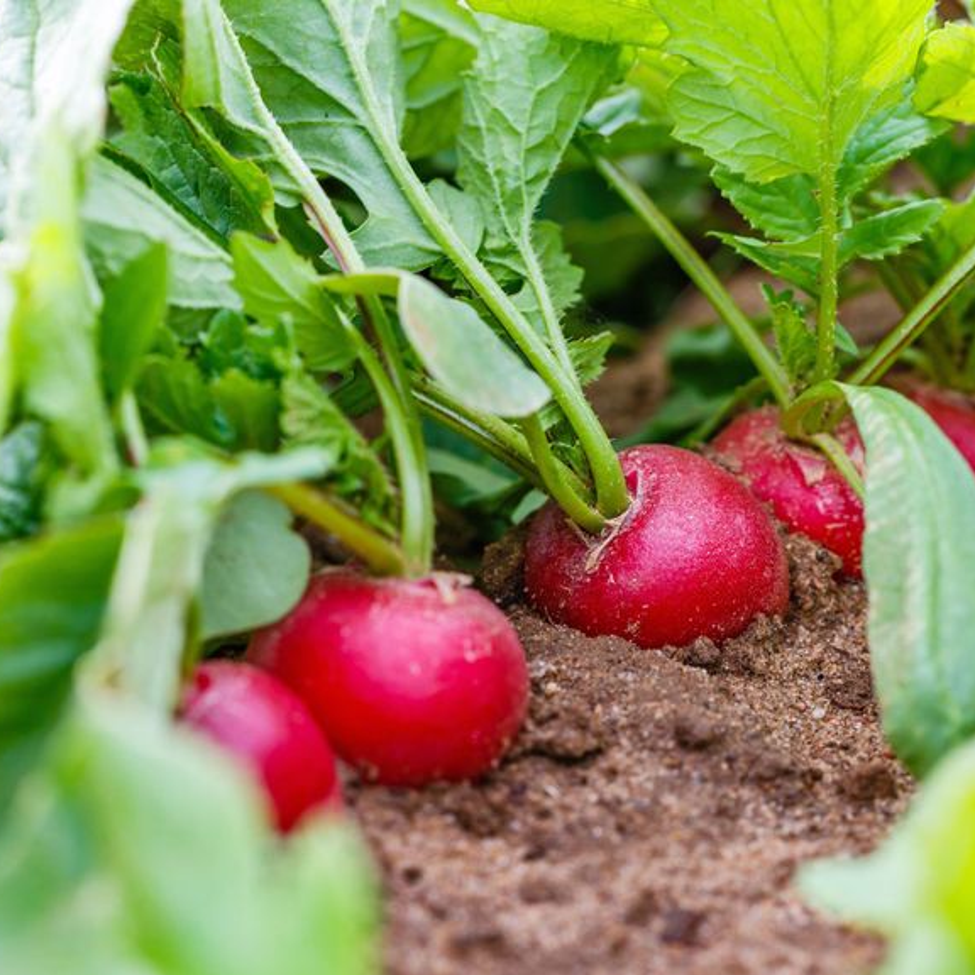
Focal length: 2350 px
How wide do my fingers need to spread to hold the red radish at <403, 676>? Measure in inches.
1.2 inches
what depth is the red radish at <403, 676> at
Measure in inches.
10.7 inches
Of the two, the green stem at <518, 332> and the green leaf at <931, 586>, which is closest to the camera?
The green leaf
